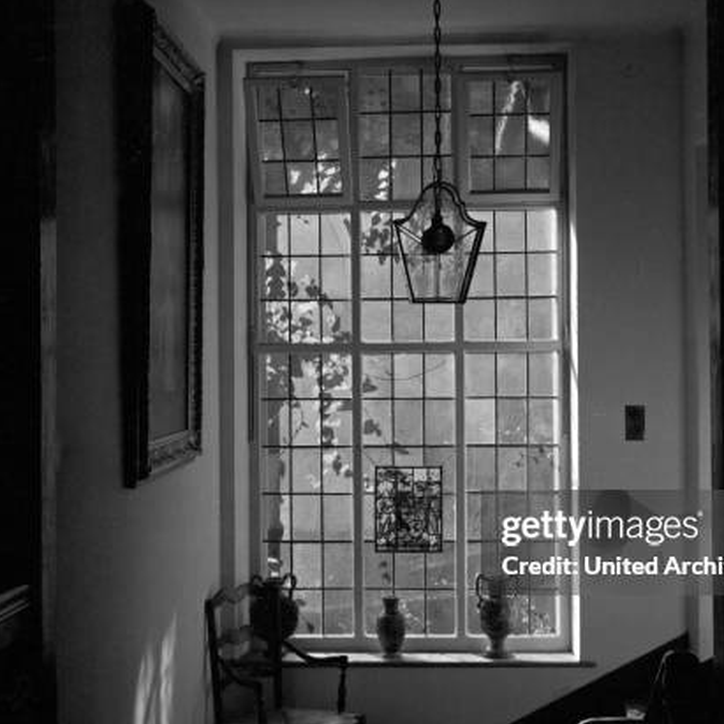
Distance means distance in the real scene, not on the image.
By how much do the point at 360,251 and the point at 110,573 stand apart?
2838mm

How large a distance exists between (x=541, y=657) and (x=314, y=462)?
1.55 metres

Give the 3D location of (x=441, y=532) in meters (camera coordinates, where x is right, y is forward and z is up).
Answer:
(0.42, 5.91, -0.91)

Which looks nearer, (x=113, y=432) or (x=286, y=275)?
(x=113, y=432)

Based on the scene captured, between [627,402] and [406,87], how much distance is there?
79.9 inches

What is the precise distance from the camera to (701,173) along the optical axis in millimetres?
5379

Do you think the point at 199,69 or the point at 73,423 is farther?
the point at 199,69

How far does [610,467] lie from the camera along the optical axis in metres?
5.61

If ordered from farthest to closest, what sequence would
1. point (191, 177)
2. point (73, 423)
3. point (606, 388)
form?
point (606, 388)
point (191, 177)
point (73, 423)

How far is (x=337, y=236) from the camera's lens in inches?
236

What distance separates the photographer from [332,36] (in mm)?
5681

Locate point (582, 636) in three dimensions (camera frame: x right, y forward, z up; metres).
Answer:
(1.11, 5.63, -1.39)

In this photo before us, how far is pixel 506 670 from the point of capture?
222 inches

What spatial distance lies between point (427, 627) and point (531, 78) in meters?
2.95

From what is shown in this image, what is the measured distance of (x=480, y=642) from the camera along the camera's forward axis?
19.3ft

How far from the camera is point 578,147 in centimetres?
564

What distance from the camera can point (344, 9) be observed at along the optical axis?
5.18m

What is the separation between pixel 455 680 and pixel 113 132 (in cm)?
337

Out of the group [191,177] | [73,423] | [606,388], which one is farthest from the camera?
[606,388]

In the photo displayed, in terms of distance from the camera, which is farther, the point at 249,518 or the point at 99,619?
the point at 249,518

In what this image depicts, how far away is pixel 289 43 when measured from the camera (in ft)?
18.9

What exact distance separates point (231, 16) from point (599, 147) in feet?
6.32

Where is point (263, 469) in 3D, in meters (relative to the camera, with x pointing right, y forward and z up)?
(-0.53, 5.99, -0.58)
